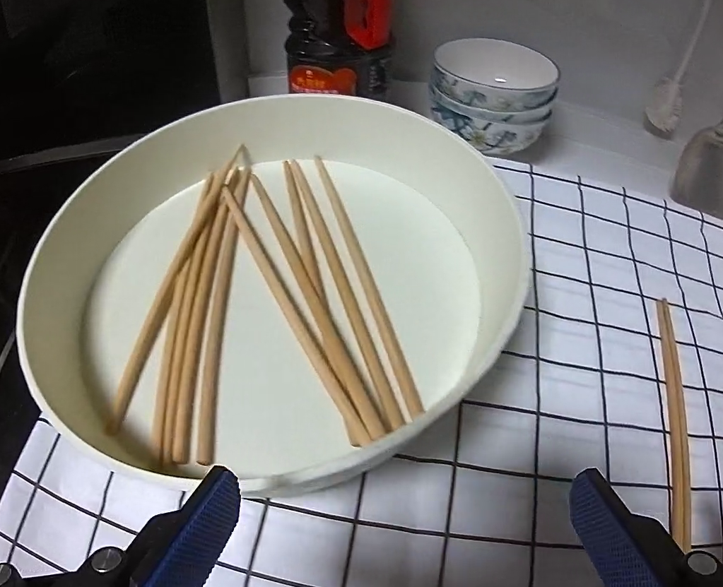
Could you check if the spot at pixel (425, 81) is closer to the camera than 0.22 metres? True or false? false
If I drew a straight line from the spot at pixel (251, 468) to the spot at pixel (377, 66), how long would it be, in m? 0.329 metres
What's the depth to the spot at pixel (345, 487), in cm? 20.7 centimetres
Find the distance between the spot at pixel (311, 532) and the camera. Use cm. 19.2 centimetres
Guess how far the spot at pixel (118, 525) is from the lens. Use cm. 18.5 centimetres
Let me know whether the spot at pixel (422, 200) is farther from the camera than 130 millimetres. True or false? true
